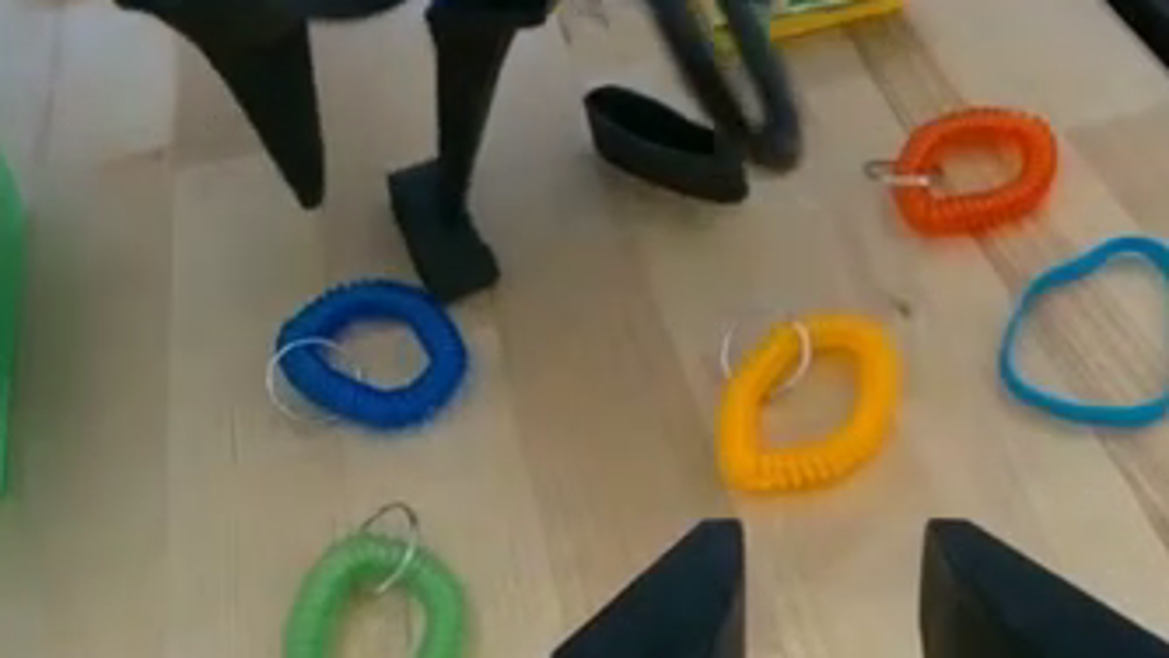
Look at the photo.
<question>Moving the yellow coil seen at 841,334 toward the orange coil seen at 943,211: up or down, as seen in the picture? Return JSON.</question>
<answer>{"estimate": "up"}</answer>
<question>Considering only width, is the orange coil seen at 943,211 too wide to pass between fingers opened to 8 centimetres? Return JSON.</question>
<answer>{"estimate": false}</answer>
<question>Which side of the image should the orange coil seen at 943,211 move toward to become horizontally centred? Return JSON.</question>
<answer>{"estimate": "left"}</answer>
